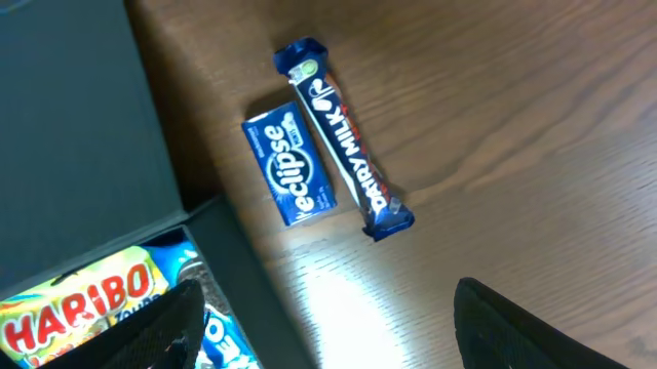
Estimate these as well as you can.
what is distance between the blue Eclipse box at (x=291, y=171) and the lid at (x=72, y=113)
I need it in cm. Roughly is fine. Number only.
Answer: 13
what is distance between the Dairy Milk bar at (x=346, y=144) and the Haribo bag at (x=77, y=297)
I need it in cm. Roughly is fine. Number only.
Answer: 22
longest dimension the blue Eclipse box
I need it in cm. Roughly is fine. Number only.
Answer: 8
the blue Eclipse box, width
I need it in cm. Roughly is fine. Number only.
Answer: 4
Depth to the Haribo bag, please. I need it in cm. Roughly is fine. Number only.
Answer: 23
